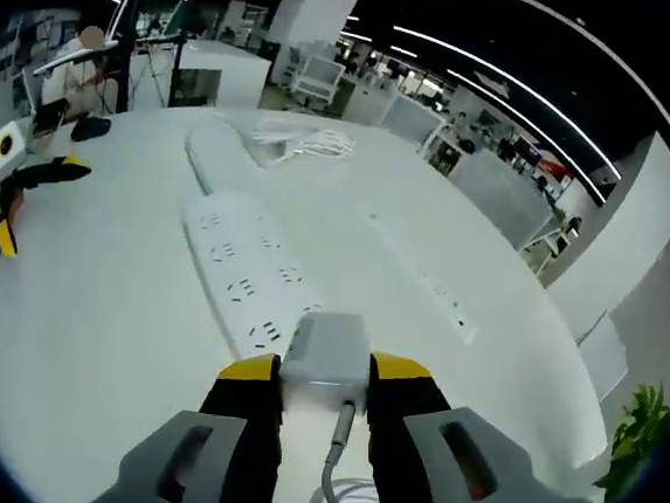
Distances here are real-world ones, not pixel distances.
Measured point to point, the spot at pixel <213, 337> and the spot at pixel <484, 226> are 77.4 centimeters apart.
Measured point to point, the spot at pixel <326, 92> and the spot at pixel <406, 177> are 263.8 centimeters apart.
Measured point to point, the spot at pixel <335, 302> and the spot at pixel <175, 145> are 38.7 centimeters apart.
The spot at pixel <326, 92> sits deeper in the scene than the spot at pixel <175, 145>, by 225.2 centimeters.
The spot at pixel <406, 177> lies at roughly 64.3 centimeters from the camera.
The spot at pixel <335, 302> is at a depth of 27.0 centimeters.
